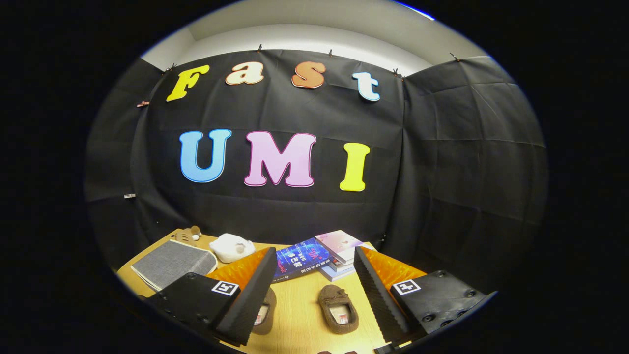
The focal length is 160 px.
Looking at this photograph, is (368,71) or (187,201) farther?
(368,71)

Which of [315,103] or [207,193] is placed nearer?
[207,193]

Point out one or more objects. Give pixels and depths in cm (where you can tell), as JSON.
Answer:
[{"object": "grey fabric storage box", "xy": [172, 263]}, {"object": "wooden table", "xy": [300, 314]}, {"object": "small brown plush toy", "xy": [186, 235], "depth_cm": 57.7}]

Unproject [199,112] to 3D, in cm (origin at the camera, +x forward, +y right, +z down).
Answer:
(64.3, -67.7, -46.5)

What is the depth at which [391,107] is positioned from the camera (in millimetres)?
912

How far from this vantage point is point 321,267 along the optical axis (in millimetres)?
544

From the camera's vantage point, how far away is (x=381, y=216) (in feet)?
3.28

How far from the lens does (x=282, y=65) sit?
0.71m

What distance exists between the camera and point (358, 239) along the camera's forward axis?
97.5 centimetres

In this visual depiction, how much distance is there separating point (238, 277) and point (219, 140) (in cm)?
84.5

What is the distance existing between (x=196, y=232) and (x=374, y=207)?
1.08 metres

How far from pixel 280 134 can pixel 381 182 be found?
68.1 cm

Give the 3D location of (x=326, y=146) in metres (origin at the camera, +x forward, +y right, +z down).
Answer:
(0.849, 0.041, -0.227)

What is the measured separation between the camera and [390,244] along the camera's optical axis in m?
0.98

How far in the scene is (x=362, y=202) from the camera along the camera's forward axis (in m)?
0.95

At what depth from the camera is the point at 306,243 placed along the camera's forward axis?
2.106 ft

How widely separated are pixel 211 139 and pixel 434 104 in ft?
4.27

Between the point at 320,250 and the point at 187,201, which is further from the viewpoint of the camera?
the point at 187,201
